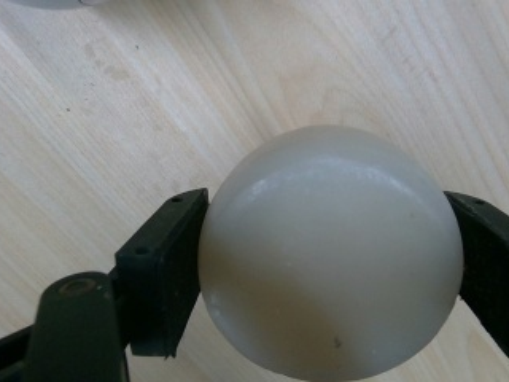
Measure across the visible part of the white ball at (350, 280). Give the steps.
Real size ≈ 5.8 cm
Endpoints: (237, 167), (419, 349)
Apparent size = √((419 - 237)² + (349 - 167)²) = 257 px
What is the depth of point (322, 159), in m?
0.069
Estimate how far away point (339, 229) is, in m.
0.070
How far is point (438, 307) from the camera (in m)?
0.076
